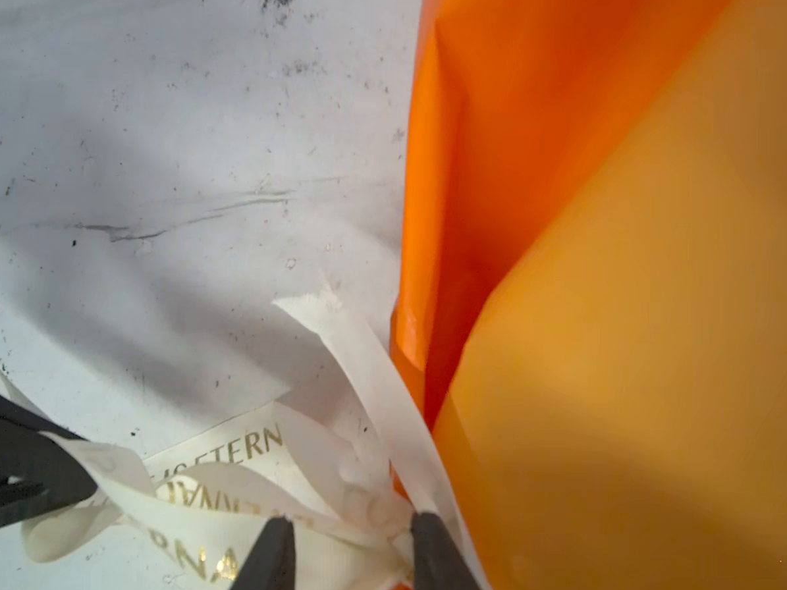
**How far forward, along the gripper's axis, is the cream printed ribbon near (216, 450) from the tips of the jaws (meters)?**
0.079 meters.

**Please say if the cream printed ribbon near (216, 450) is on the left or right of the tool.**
For the cream printed ribbon near (216, 450), it's left.

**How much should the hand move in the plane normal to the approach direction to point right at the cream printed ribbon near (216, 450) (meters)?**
You'd move 0.054 meters to the left and 0.057 meters down.

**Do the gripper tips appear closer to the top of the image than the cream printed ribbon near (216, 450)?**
No.

